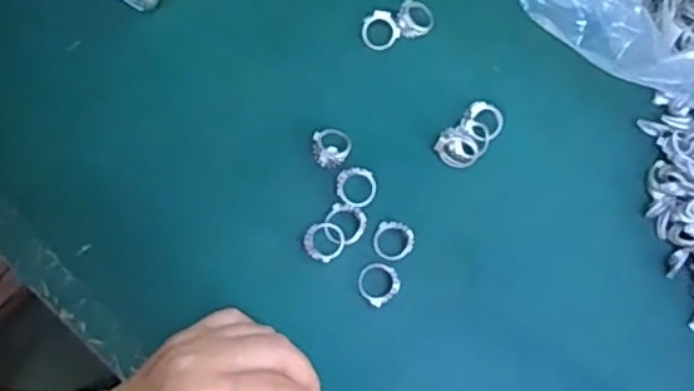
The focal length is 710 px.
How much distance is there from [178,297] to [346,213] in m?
0.103

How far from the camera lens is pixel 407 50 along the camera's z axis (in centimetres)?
42.0

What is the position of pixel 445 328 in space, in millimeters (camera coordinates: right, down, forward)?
(54, 73, 390)

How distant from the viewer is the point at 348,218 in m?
0.398

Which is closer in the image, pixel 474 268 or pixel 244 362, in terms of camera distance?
pixel 244 362

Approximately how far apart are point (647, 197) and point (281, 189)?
209 millimetres

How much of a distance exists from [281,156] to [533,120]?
14.7cm

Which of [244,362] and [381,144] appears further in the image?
[381,144]

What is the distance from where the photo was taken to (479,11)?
42.5cm

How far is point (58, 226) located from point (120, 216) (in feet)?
0.115

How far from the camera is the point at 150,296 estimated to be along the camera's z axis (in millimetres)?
388

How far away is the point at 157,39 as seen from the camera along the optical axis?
41.6cm

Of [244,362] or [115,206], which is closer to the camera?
[244,362]

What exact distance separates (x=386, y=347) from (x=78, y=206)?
7.47 inches

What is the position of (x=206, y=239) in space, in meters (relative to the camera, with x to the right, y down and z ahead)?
(-0.079, 0.025, 0.395)

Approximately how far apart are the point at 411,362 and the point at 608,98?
192 millimetres

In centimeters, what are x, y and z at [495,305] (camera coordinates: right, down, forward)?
(8.2, 6.1, 39.3)

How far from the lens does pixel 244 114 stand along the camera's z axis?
0.406m

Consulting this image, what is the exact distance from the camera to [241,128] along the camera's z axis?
1.326 feet

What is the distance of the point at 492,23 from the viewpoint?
423 mm

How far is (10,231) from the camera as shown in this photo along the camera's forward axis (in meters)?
0.396
